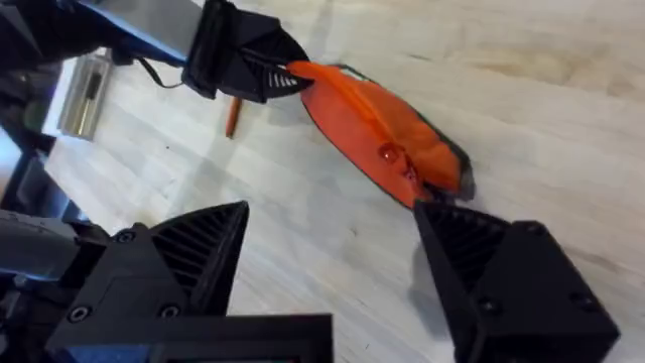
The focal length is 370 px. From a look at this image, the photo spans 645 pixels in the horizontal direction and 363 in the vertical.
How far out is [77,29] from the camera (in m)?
0.326

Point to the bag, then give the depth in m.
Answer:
[368, 127], 0.326 m

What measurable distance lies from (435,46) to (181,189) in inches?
16.93

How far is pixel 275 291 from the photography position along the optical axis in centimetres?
45.4

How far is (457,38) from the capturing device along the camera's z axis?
1.309 ft

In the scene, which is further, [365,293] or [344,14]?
[344,14]

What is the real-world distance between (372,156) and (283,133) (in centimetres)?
18.3

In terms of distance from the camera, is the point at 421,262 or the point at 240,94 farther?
the point at 240,94

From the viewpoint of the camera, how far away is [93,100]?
79.0 cm

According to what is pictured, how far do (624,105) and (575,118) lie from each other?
1.36 inches

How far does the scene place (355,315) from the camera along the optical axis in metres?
0.393

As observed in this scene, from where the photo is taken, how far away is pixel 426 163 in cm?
31.3

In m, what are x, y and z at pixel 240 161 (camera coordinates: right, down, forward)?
(-0.126, -0.021, 0.535)

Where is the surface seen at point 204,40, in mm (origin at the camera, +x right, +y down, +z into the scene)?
(-125, -138, 375)

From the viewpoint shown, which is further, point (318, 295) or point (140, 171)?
point (140, 171)

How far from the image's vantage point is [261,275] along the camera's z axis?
471 mm

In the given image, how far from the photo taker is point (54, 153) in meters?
0.871

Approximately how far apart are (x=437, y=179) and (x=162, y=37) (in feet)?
0.943
